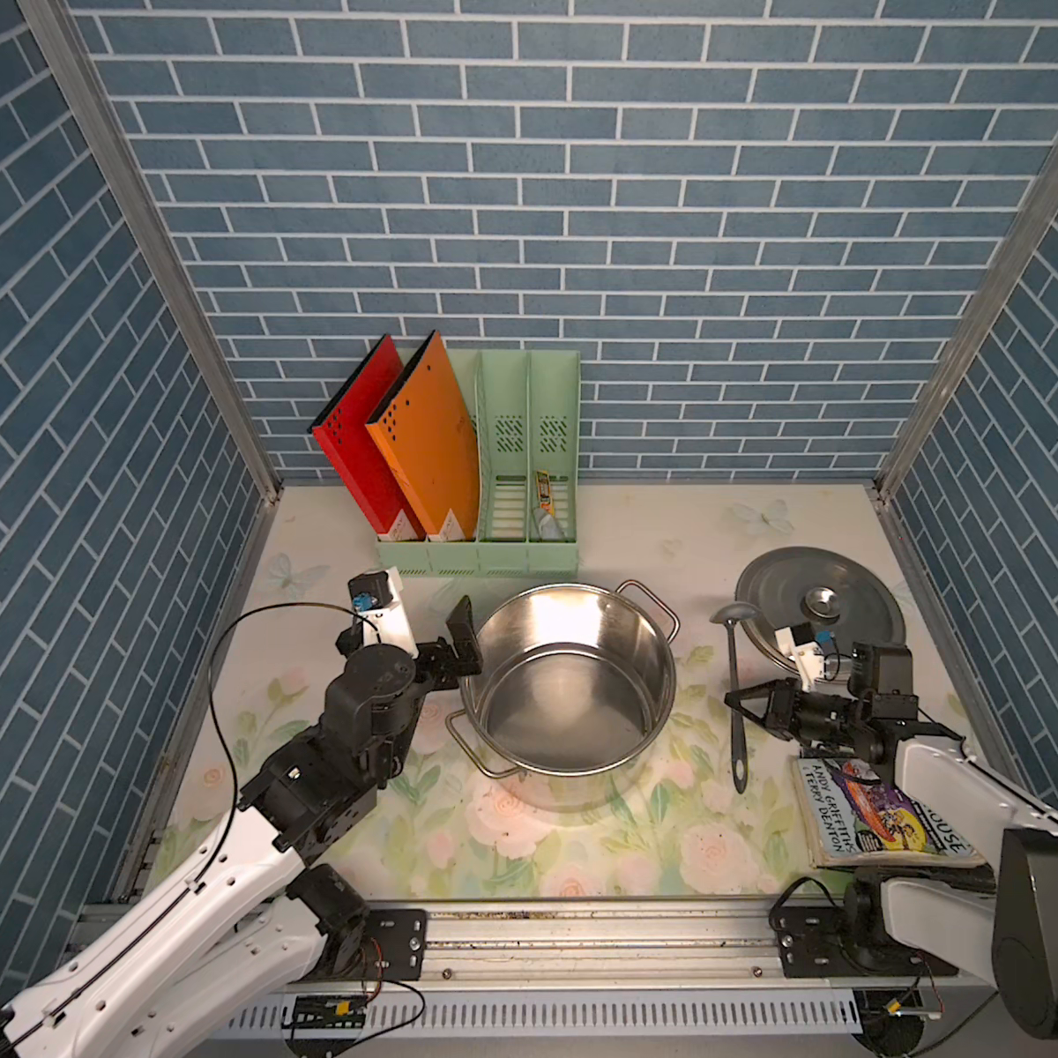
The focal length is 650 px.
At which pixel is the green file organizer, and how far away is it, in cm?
(526, 407), 110.6 cm
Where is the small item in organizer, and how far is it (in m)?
(549, 525), 1.147 m
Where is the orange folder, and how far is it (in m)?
(425, 430), 0.909 m
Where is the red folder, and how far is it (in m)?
(342, 425), 0.906 m
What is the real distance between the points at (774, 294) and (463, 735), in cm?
77.0
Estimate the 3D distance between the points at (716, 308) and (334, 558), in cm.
74.2
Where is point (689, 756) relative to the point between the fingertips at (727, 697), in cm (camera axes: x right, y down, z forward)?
-4.3, 9.2, 3.9
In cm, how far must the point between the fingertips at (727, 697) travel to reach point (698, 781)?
12.3
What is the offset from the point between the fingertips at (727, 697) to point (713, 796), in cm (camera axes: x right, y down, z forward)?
-1.7, 13.3, 0.6
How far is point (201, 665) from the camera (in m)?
1.035
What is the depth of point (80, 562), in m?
0.765
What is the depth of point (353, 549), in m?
1.132
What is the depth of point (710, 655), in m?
1.000
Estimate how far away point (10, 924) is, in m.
0.665
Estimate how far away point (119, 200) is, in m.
0.838
